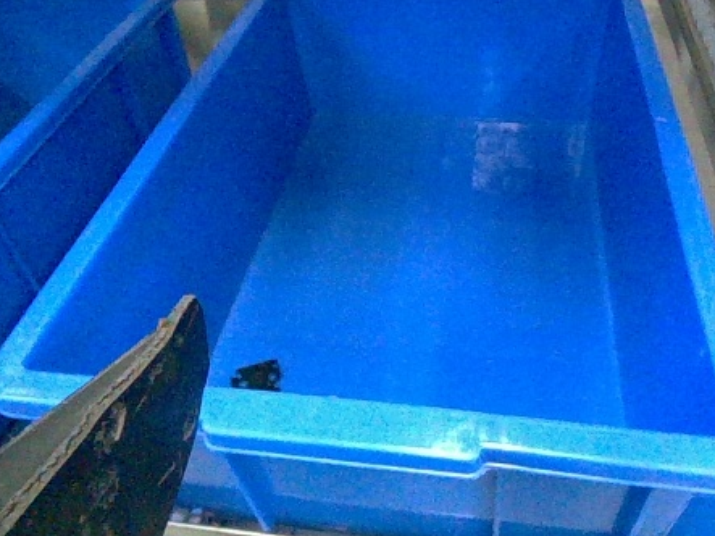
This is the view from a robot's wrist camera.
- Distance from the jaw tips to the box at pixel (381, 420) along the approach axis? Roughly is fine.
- Around 4 in to go.
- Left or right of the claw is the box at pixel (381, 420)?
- The box at pixel (381, 420)? left.
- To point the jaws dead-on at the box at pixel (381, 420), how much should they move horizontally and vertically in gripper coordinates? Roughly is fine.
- It's 1 in to the left and 6 in down in the gripper's frame.
